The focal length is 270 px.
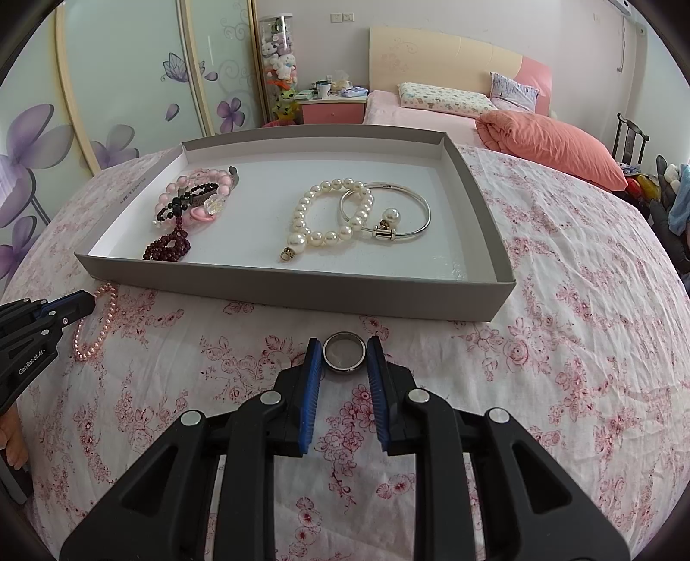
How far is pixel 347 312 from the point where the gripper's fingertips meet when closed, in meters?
0.02

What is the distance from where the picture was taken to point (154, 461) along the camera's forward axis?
0.04m

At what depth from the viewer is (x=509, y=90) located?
129.4 cm

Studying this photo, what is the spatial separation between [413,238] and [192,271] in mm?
142

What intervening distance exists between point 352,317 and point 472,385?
0.07m

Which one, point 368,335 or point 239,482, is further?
point 368,335

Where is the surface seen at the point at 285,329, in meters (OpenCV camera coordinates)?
(-0.032, 0.026, 0.139)

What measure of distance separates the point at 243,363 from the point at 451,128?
4.754ft

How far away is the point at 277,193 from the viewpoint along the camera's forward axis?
0.22 m

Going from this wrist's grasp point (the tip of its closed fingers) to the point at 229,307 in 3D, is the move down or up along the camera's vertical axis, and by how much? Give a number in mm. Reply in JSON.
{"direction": "up", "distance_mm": 20}

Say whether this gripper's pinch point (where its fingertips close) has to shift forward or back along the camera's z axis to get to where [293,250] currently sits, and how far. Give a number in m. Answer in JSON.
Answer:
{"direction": "forward", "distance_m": 0.041}

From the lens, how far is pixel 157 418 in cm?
10.3

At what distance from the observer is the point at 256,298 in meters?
0.14

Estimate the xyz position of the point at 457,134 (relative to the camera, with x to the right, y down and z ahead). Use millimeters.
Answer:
(561, -724, 1099)

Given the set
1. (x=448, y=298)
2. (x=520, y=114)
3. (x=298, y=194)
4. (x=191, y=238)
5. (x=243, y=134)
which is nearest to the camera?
(x=448, y=298)

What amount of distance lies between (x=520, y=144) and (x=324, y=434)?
43.38 inches

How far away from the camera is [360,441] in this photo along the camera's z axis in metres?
0.10

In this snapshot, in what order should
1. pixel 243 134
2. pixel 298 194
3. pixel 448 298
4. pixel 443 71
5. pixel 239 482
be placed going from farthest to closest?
pixel 443 71, pixel 243 134, pixel 298 194, pixel 448 298, pixel 239 482

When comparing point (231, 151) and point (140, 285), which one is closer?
point (140, 285)

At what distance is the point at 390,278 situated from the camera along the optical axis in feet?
0.37

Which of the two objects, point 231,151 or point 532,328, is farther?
point 231,151

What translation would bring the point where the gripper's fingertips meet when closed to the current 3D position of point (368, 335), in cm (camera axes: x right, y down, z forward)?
(1.1, -0.8, 0.6)

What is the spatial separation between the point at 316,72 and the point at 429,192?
2119mm

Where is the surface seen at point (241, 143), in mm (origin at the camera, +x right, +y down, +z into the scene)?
(-124, -163, 271)

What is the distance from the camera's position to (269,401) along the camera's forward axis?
2.92 inches

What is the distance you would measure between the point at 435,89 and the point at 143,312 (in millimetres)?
2003

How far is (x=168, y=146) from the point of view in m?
1.01
